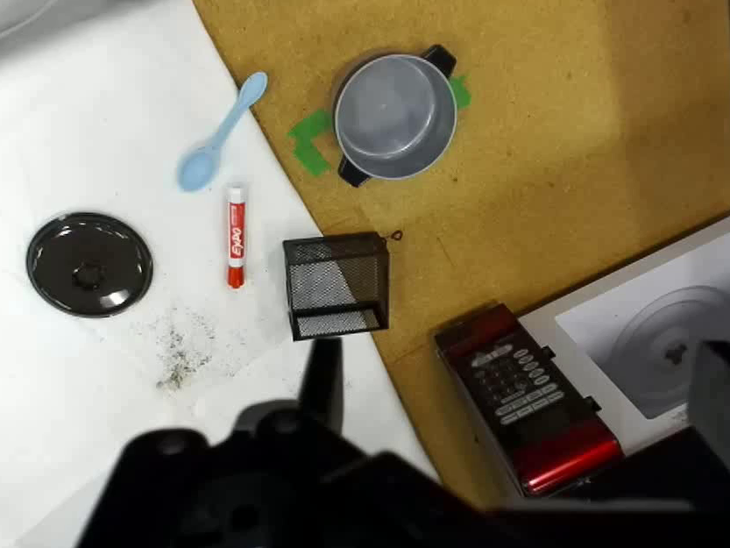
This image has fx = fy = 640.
Camera distance of the blue spoon located at <223, 135>, in inches?
=> Around 26.1 inches.
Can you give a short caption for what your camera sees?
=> Toy kitchen items and a marker
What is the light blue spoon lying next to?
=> The light blue spoon is next to a red and white marker.
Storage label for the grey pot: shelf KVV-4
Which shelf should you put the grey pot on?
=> Shelf KVV-4
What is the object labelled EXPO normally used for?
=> It is normally used for writing on a whiteboard.
